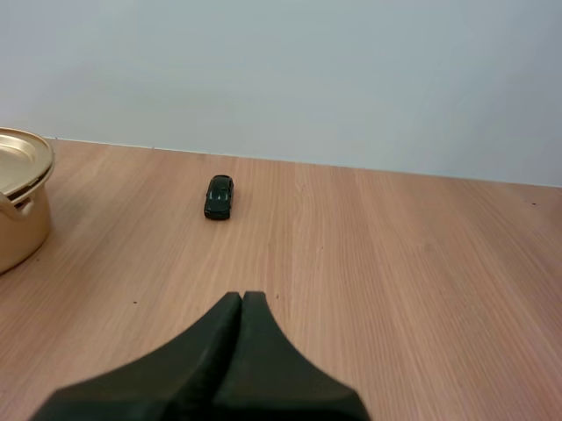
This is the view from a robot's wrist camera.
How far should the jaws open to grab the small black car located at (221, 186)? about 0.028 meters
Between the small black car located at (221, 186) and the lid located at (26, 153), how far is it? about 0.181 meters
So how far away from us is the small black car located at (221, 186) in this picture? about 0.377 meters
